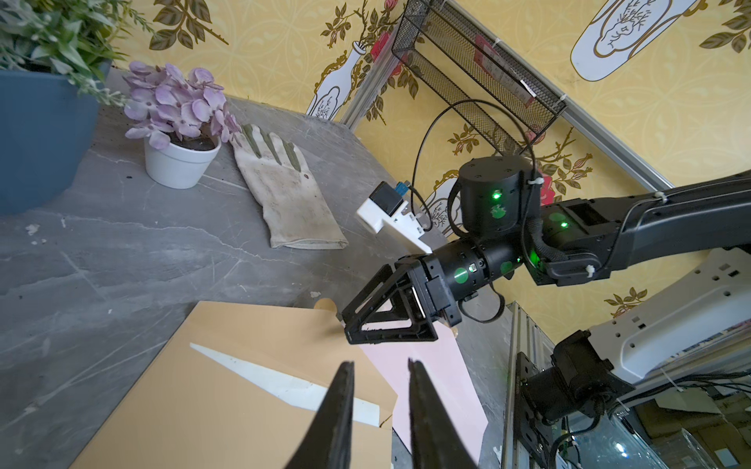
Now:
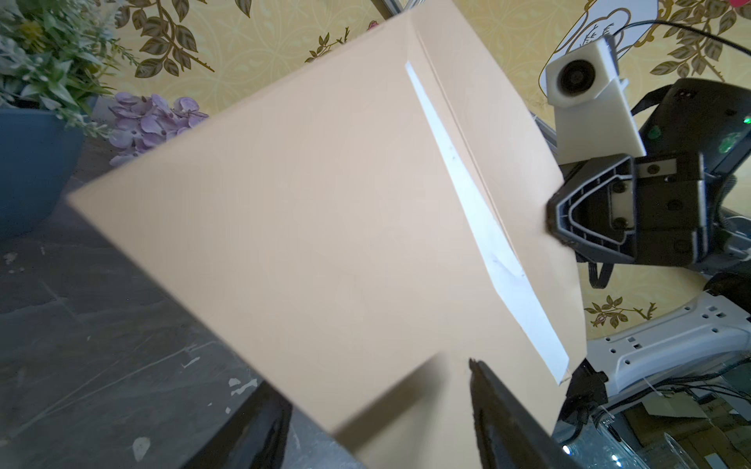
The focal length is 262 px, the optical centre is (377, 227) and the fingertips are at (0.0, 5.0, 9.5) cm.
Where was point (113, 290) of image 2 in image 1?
[132, 264]
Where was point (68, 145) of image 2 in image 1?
[83, 114]
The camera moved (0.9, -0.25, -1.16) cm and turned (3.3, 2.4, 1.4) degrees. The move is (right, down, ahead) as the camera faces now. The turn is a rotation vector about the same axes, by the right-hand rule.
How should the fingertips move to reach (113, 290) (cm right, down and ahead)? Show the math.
Same point in image 1: (132, 264)
Lens distortion: small
With the camera's turn undone = (132, 264) rotated by (-3.3, -2.4, -1.4) degrees = (109, 288)
Shift in x = 109 − 113 = -4 px, too small to triangulate
Depth ≈ 22.2 cm
Right of the camera ≈ -22.5 cm
Down from the camera ≈ 5.0 cm
Offset = (right, down, depth) − fingertips = (-22.5, 5.0, 22.2) − (0.0, 5.0, 9.5) = (-22.5, 0.0, 12.7) cm
Would closing now pinch that exact spot? no
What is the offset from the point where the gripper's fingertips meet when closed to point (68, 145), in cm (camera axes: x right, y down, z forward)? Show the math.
Same point in image 1: (83, 114)
Lens distortion: small, but non-square pixels can throw off triangulation
Depth ≈ 18.8 cm
Right of the camera ≈ -22.3 cm
Down from the camera ≈ -5.5 cm
Offset = (right, down, depth) − fingertips = (-22.3, -5.5, 18.8) − (0.0, 5.0, 9.5) = (-22.3, -10.5, 9.3) cm
Would closing now pinch that exact spot? no
